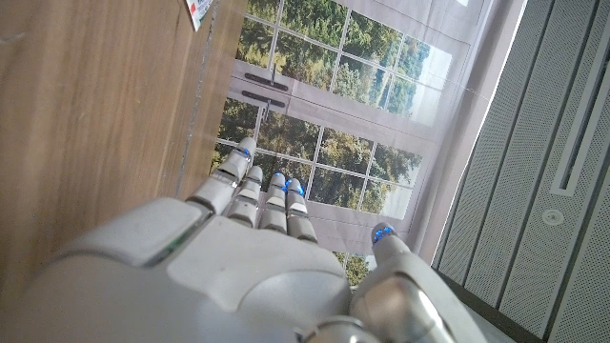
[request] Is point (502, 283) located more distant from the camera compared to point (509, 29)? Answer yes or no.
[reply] yes
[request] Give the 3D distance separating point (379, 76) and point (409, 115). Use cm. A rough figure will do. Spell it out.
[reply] sixteen centimetres
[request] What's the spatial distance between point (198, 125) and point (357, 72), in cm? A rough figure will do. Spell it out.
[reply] fifty centimetres
